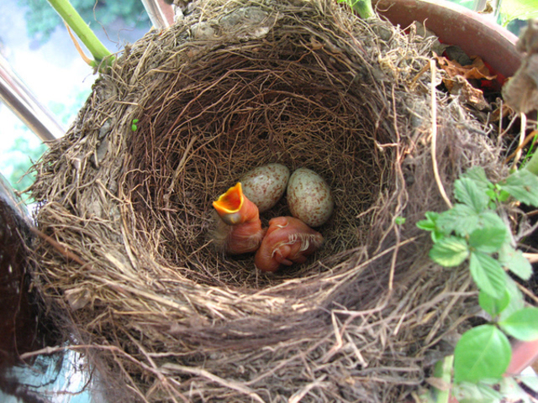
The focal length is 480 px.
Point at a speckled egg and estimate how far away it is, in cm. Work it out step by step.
Location: (309, 197)
Edges: (298, 170), (321, 224)
Size in pixels = √((321 - 298)² + (224 - 170)²) = 59 px
Real size ≈ 3.1 cm
Distance = focal length × real size / size in pixels = 480 × 3.1 / 59 = 25.2 cm
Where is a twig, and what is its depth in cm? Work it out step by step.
Location: (435, 133)
Edges: (429, 60), (448, 206)
Size in pixels = √((448 - 429)² + (206 - 60)²) = 147 px
Real size ≈ 5.4 cm
Distance = focal length × real size / size in pixels = 480 × 5.4 / 147 = 17.6 cm
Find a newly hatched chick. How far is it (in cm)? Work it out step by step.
Location: (238, 222)
Edges: (230, 187), (244, 253)
Size in pixels = √((244 - 230)² + (253 - 187)²) = 67 px
Real size ≈ 3.5 cm
Distance = focal length × real size / size in pixels = 480 × 3.5 / 67 = 25.1 cm
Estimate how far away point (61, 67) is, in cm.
33.7
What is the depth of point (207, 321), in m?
0.18
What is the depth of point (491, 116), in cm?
21.6
